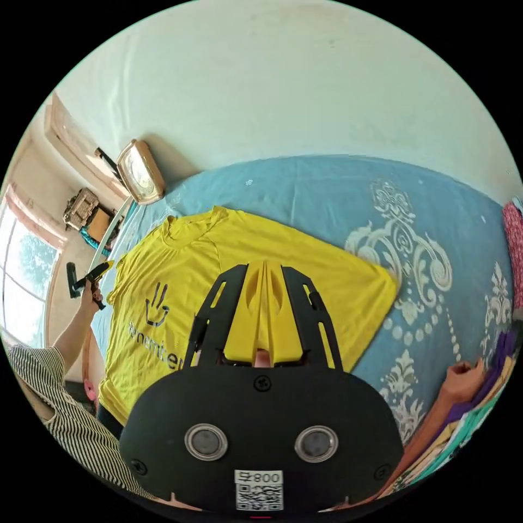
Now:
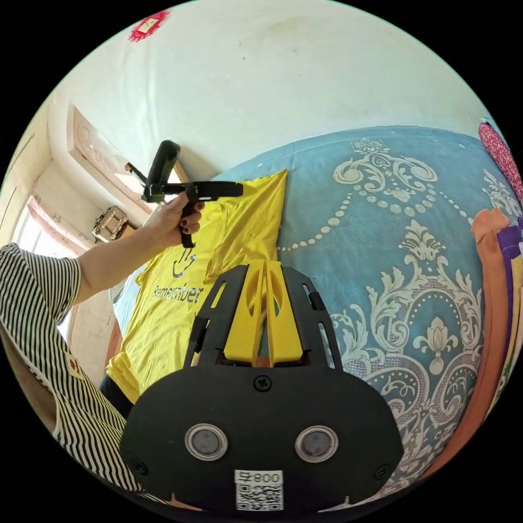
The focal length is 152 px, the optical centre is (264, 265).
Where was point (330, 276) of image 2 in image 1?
hidden
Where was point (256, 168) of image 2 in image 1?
[244, 186]
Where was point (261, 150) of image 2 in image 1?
[251, 154]
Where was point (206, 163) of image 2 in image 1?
[183, 157]
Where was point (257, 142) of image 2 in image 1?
[249, 144]
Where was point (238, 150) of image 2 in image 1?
[223, 149]
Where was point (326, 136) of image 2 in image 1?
[339, 161]
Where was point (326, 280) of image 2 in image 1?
hidden
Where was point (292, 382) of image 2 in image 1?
on the gripper
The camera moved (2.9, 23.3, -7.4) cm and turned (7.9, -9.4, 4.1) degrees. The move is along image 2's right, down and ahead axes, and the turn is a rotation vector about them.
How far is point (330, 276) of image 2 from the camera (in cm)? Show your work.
Same point in image 1: hidden, so can't triangulate
Depth by eye ≈ 22.9 cm
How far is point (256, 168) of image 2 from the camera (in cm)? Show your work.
Same point in image 1: (244, 186)
Lens distortion: too large to triangulate
Depth by eye ≈ 60.5 cm
